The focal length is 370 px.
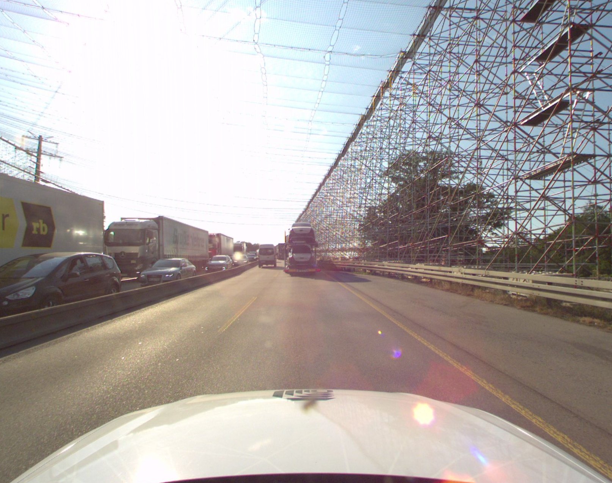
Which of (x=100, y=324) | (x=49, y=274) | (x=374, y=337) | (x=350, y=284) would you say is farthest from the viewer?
(x=350, y=284)

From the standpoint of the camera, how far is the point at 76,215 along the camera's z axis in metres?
14.3

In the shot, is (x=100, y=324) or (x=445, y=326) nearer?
(x=445, y=326)

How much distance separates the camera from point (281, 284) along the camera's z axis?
1871cm

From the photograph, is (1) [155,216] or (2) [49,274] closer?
(2) [49,274]

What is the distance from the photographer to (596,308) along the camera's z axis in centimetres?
837

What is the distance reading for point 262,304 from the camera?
36.3ft

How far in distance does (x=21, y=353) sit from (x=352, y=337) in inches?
215

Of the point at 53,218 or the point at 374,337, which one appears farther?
the point at 53,218

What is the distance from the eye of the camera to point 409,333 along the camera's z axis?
270 inches

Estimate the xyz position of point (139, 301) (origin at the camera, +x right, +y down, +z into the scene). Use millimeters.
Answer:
(-5210, 1836, 11287)

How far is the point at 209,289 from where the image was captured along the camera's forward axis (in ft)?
53.8

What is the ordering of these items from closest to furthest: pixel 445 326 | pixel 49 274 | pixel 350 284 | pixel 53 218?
pixel 445 326, pixel 49 274, pixel 53 218, pixel 350 284

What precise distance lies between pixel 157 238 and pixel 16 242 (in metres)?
11.9

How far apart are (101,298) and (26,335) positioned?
2542mm

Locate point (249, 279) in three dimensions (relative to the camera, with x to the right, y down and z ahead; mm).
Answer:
(-3519, 2316, 22472)

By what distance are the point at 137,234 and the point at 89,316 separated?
15755 millimetres

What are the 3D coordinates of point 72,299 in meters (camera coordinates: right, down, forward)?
(-5.82, 1.44, 8.98)

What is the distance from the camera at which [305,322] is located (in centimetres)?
816

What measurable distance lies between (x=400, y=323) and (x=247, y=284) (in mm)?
12045

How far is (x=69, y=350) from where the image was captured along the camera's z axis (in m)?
5.90

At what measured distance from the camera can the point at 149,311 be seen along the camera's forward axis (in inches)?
395

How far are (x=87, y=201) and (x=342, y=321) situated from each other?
12.5 m
